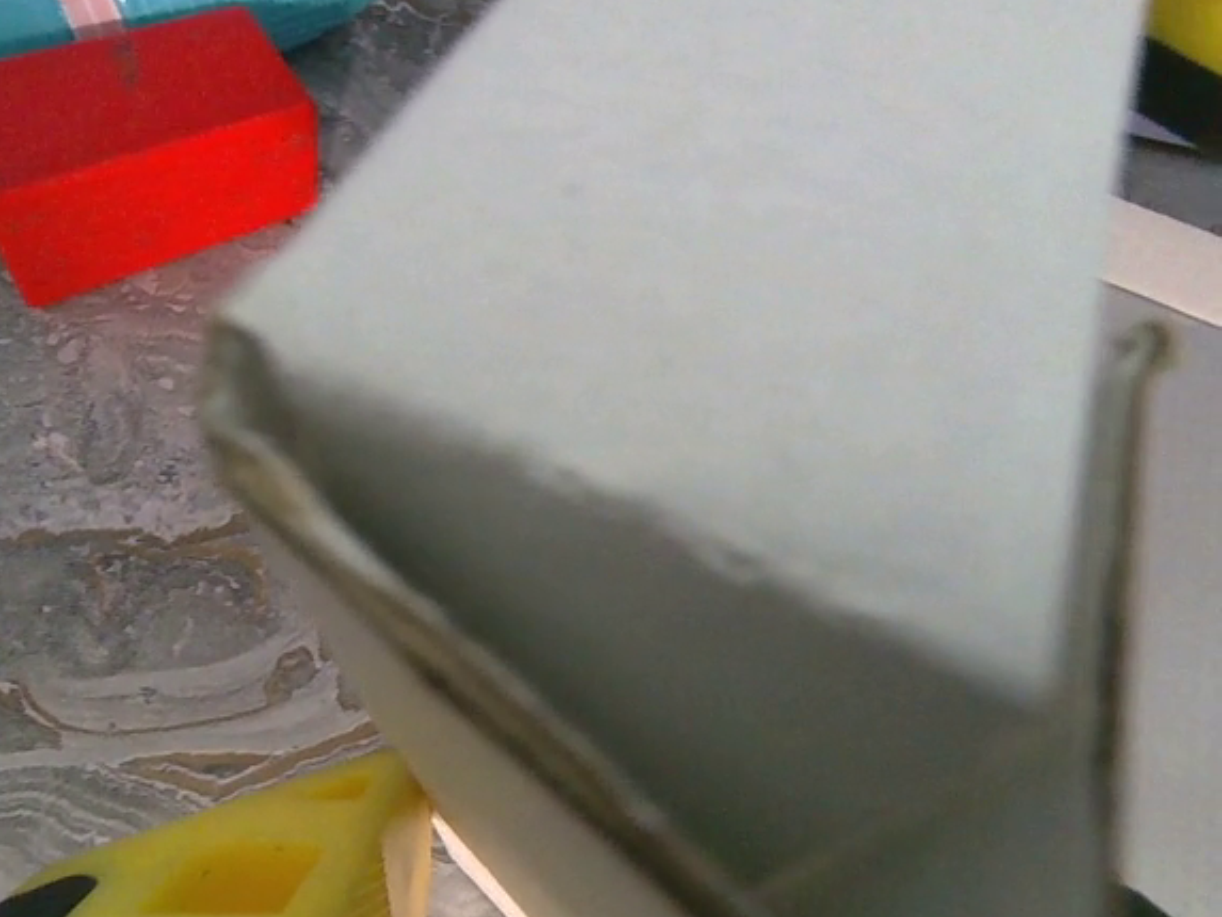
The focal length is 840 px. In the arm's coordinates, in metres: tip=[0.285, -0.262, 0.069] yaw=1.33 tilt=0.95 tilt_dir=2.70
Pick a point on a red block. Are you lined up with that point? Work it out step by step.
Red block: at (124, 143)
Going straight down, the gripper lands at: (479, 828)
Offset right in the image ≈ -0.072 m
Offset up in the image ≈ 0.103 m
Image right, in the arm's axes = (cos(yaw), sin(yaw)) = (cos(1.33), sin(1.33)) = (0.238, 0.971)
Image up, in the arm's axes = (-sin(yaw), cos(yaw)) = (-0.971, 0.238)
Move = offset right · image right + offset up · image up = -0.072 · (0.238, 0.971) + 0.103 · (-0.971, 0.238) = (-0.117, -0.045) m
New position = tip + move = (0.285, -0.262) + (-0.117, -0.045) = (0.168, -0.307) m
Length of the move = √((-0.117)² + (-0.045)²) = 0.125 m
Lined up (within 0.02 m)? 0.125 ≥ 0.02, so no
